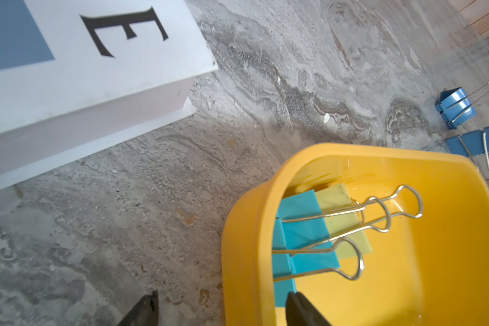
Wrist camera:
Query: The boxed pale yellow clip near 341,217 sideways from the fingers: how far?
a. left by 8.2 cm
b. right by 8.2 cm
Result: b
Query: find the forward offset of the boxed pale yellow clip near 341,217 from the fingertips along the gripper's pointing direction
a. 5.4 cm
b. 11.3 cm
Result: a
